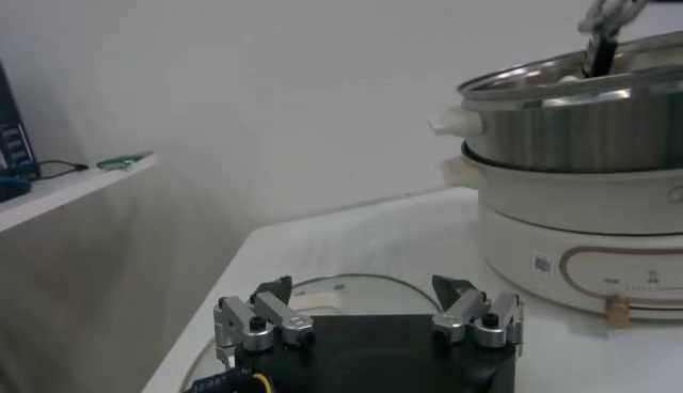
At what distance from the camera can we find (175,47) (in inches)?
26.08

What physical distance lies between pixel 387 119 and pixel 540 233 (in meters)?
0.411

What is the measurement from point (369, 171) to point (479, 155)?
13.96 inches

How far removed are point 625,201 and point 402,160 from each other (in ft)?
1.489

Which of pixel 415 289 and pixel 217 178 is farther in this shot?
pixel 217 178

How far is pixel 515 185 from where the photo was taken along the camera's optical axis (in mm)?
333

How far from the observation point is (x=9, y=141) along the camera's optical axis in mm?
624

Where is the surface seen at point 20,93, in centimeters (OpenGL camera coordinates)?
(-66.3, 21.7, -71.1)

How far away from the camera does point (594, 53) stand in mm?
296

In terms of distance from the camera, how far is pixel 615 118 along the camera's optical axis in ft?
0.833

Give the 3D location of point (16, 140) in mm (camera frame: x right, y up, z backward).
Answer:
(-596, 108, -630)

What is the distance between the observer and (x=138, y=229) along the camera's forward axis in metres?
0.796

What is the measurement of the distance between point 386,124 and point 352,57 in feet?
0.459

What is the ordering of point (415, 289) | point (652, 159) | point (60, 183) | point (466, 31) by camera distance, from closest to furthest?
point (652, 159) → point (415, 289) → point (60, 183) → point (466, 31)

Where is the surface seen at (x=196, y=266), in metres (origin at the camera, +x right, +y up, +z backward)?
(-0.347, -0.156, -0.819)

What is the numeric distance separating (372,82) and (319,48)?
0.382 ft

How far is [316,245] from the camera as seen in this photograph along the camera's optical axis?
2.008 ft

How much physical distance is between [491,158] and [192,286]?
750 millimetres

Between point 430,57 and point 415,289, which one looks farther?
point 430,57

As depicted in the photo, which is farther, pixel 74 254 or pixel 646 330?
pixel 74 254

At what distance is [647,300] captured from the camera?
0.958 ft

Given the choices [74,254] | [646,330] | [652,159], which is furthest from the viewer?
[74,254]

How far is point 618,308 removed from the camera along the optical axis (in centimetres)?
29.6
